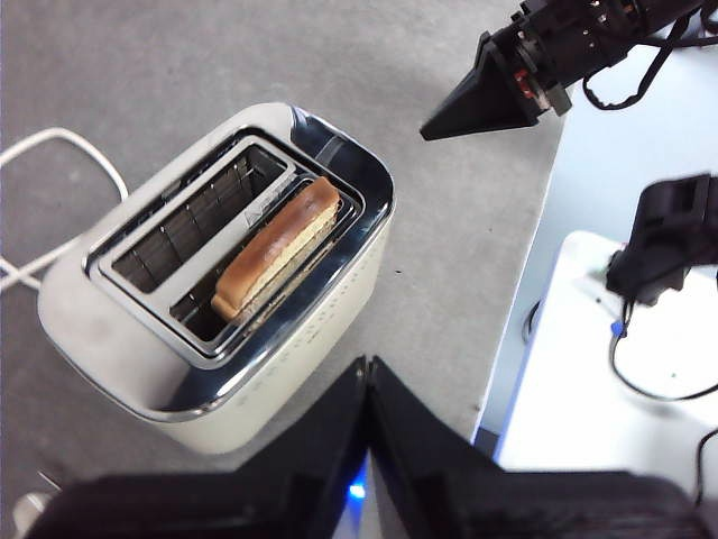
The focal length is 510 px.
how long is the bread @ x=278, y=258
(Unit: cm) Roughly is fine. approx. 11 centimetres
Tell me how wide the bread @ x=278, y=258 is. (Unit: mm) approx. 35 millimetres
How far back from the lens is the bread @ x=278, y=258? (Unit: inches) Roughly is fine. approx. 13 inches
